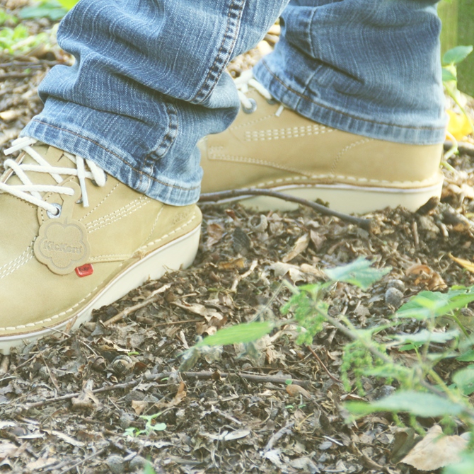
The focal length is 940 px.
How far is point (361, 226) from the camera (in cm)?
89.7
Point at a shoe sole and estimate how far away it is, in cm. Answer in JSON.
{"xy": [105, 296], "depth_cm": 77.2}
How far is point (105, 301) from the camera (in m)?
0.78
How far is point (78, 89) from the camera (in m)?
0.75
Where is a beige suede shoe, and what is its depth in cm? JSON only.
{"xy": [37, 255], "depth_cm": 73.3}
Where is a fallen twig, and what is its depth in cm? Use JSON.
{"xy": [184, 374], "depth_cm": 69.9}
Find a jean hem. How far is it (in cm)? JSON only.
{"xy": [342, 114], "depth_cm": 89.8}
